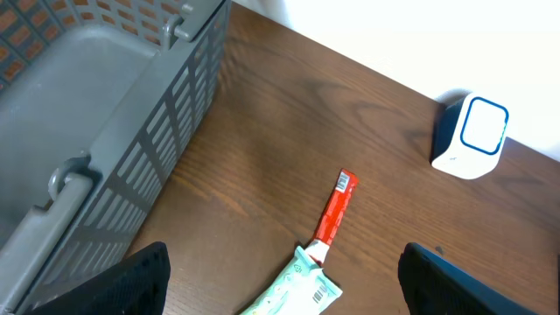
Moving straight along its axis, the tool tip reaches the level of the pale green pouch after 182 millimetres.
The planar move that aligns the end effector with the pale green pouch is 27 millimetres to the right and 247 millimetres down.
